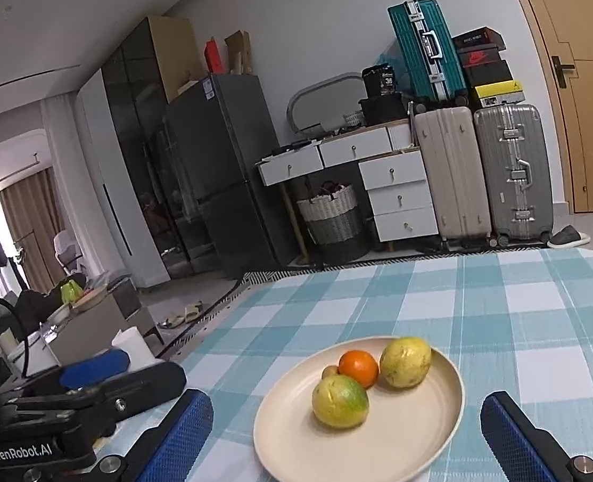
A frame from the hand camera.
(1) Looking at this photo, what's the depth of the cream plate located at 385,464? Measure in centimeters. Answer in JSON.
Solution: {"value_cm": 22.4}
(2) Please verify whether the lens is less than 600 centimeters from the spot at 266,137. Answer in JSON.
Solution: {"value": true}
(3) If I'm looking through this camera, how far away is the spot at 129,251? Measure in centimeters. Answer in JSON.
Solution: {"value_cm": 333.4}
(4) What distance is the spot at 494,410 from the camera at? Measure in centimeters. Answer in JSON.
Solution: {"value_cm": 8.0}
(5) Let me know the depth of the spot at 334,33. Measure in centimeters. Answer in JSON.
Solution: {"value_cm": 209.4}
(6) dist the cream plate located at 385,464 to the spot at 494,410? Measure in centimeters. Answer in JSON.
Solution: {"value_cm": 19.7}
